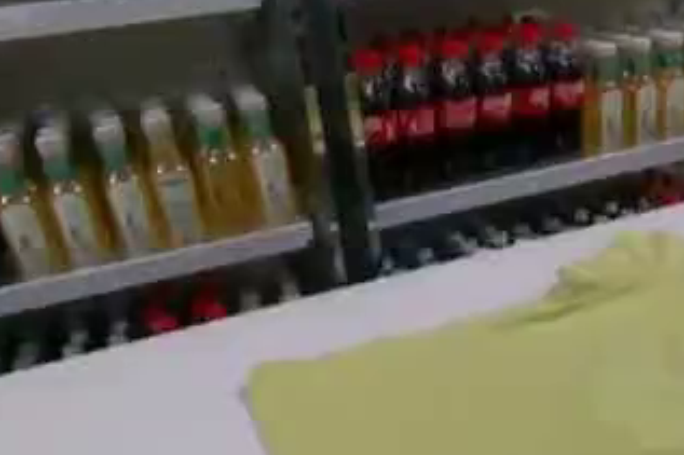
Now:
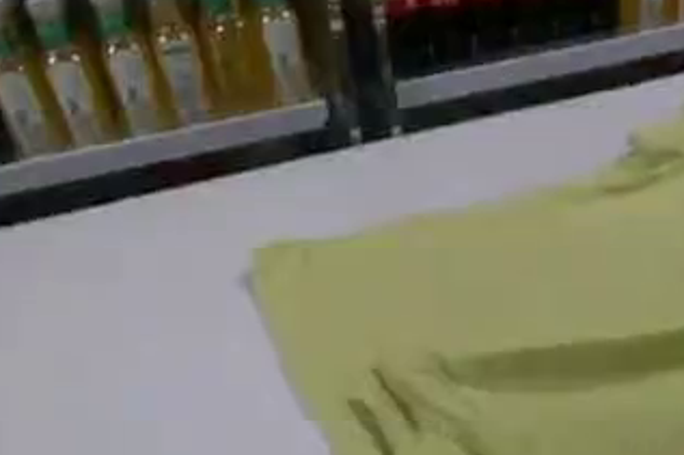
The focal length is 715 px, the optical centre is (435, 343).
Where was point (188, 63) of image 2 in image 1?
[183, 192]
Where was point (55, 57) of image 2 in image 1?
[59, 189]
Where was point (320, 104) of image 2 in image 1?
[305, 225]
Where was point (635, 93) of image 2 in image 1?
[589, 235]
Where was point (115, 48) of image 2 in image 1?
[116, 180]
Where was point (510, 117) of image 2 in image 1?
[475, 259]
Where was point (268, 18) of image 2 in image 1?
[258, 150]
